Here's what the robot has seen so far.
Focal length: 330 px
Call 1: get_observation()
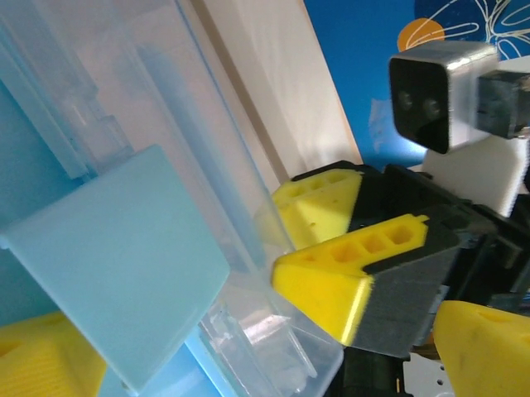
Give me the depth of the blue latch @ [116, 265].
75 millimetres.
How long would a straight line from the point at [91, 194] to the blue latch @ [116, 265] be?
17 millimetres.
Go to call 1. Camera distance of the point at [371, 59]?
493 millimetres.
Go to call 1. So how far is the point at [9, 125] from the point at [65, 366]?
60 millimetres.
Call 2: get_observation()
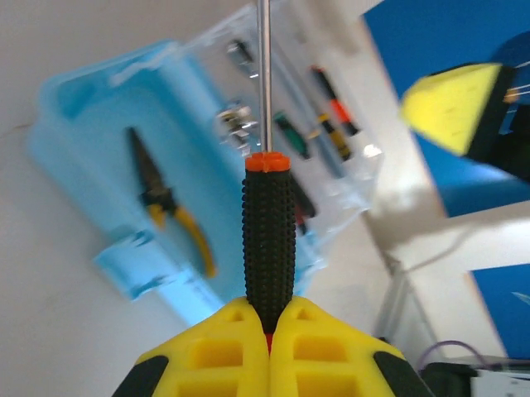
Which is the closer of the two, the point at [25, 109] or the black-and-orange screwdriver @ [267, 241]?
The black-and-orange screwdriver @ [267, 241].
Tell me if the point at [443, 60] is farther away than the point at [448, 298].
No.
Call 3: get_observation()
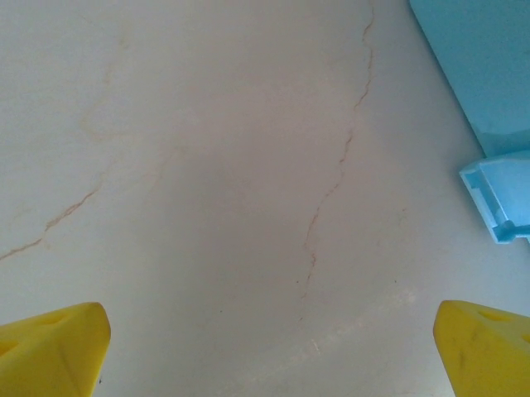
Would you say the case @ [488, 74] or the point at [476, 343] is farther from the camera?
The case @ [488, 74].
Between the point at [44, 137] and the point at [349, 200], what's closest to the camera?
The point at [44, 137].
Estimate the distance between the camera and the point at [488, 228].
178 millimetres.
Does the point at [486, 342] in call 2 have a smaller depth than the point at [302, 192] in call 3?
No.
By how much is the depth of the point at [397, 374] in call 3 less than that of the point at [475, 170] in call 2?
405 millimetres.
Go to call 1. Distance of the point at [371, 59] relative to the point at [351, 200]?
395 millimetres.
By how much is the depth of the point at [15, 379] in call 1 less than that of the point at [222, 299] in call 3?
94 millimetres.
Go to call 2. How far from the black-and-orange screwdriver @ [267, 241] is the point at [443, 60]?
596 millimetres.
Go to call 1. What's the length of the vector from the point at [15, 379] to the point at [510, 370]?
98 millimetres.
